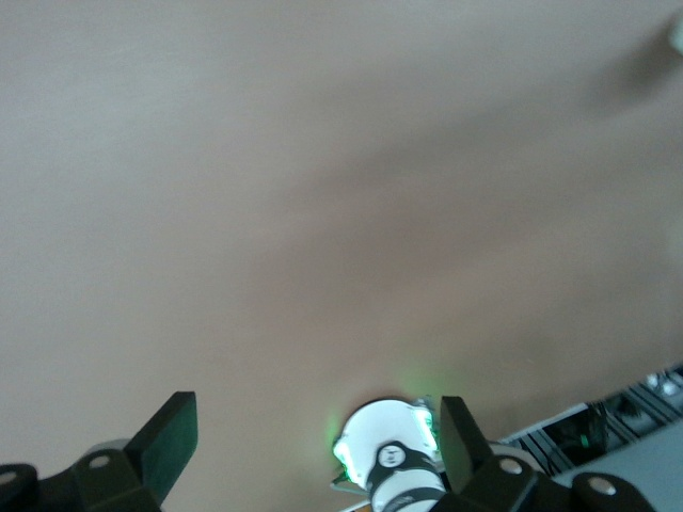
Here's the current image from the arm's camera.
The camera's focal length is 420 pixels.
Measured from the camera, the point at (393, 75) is 54 centimetres away.
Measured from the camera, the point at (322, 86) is 53 centimetres away.
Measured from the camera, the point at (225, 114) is 52 centimetres away.
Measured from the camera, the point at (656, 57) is 62 centimetres away.
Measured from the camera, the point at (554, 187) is 66 centimetres away.
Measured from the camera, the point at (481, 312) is 73 centimetres away.
